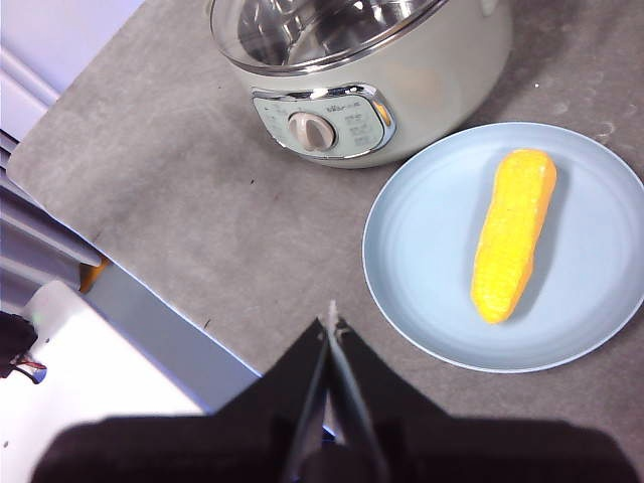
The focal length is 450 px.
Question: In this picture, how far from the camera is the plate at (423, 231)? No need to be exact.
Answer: 37 cm

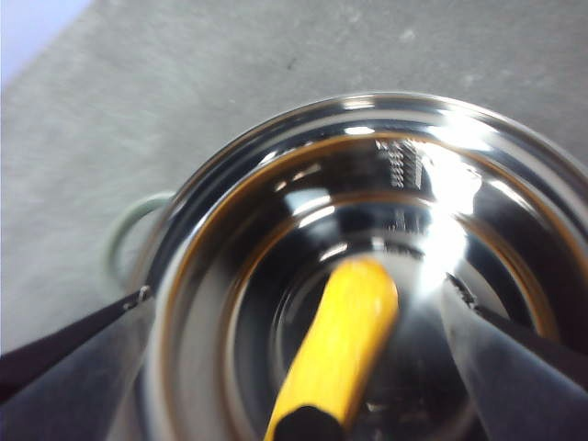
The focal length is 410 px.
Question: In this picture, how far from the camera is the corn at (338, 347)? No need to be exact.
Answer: 22 cm

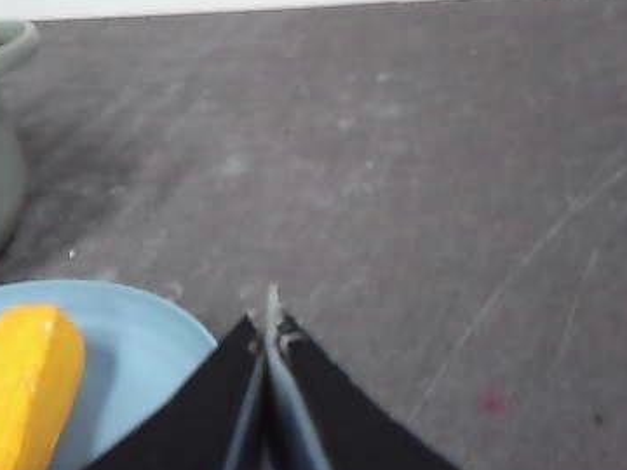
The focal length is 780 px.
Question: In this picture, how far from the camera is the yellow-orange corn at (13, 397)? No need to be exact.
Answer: 28 cm

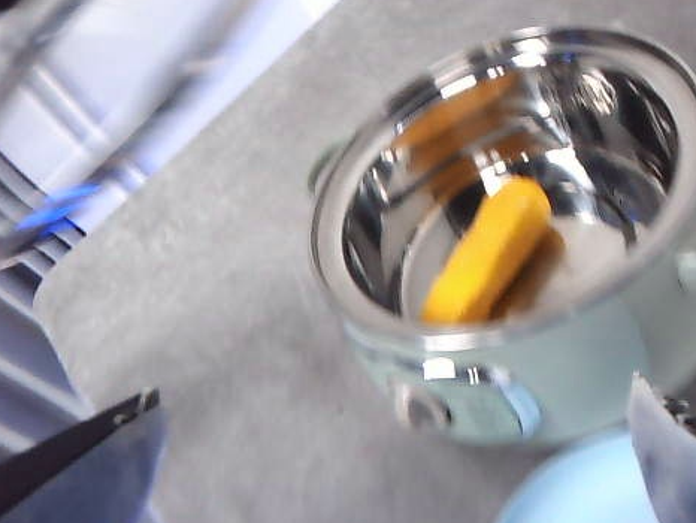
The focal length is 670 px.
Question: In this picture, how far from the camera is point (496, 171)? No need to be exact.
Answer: 47 cm

